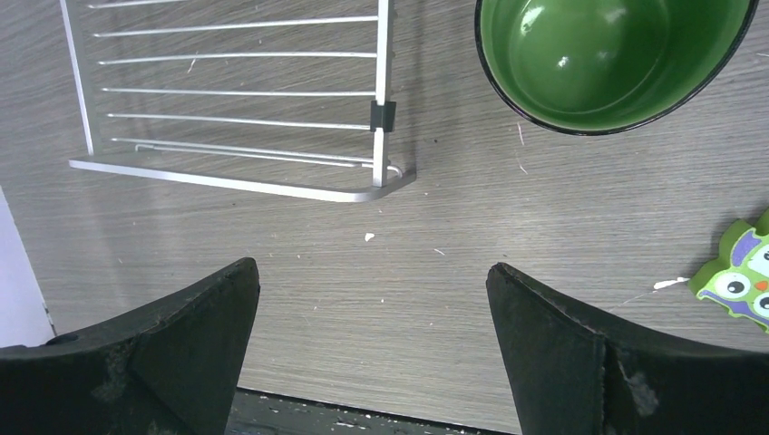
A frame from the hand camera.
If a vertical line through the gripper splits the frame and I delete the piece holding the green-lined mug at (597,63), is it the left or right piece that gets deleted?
right
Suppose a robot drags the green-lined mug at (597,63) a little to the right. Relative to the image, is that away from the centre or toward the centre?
away from the centre
